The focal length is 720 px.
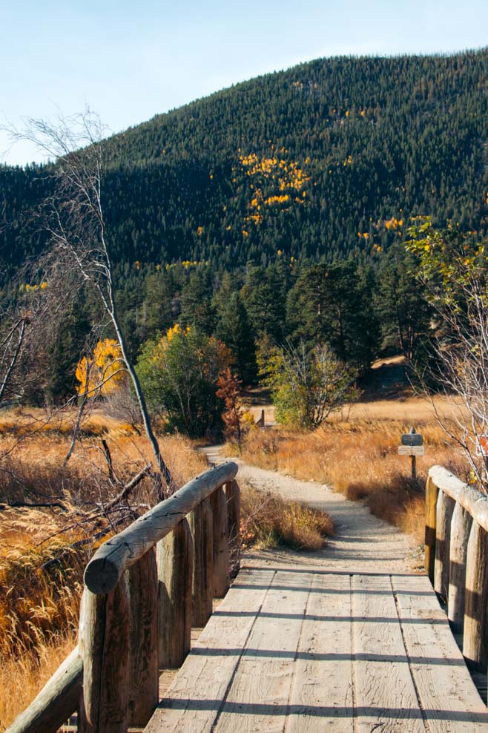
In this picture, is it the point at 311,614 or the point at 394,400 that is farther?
the point at 394,400

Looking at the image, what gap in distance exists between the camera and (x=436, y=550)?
5.92 metres

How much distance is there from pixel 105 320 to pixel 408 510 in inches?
228

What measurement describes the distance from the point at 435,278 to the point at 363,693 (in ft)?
16.7

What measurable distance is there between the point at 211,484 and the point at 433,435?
19.5 metres

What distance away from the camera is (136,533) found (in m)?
3.43

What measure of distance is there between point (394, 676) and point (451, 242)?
16.0ft

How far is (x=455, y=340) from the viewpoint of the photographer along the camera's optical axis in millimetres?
8311

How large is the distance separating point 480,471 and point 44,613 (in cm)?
501

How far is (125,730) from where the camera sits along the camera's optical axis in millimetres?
3156

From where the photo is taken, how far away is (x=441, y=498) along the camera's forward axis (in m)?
5.77

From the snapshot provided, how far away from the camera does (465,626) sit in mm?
4442

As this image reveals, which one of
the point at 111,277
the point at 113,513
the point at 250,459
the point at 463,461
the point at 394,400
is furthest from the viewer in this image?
the point at 394,400

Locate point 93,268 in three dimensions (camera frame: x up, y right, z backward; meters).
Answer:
(1.31, -1.99, -9.71)

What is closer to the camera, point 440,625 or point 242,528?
point 440,625

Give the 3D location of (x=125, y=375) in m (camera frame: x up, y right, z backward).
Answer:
(-0.45, -6.22, -38.86)

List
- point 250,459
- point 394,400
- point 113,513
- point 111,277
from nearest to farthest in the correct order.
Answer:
point 113,513
point 111,277
point 250,459
point 394,400

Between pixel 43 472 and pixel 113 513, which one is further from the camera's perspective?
pixel 43 472

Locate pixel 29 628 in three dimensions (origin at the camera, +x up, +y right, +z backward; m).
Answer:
(-1.98, -1.62, -5.78)

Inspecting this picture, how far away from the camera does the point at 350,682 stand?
3.83 metres

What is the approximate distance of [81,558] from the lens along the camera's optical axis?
22.5 feet

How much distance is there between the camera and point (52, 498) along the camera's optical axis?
1102 centimetres

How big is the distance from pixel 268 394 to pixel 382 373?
10.3 m
